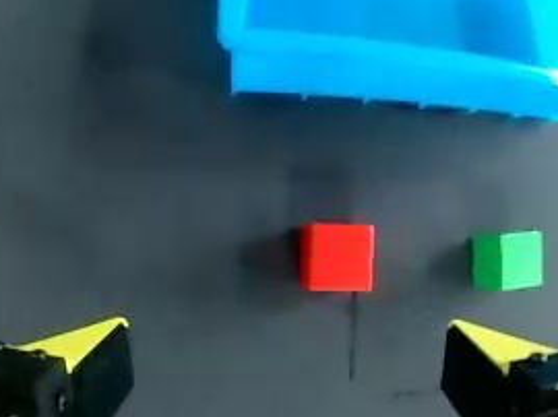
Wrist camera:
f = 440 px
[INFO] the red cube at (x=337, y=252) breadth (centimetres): 3.2
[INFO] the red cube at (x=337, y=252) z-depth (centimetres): 19.3
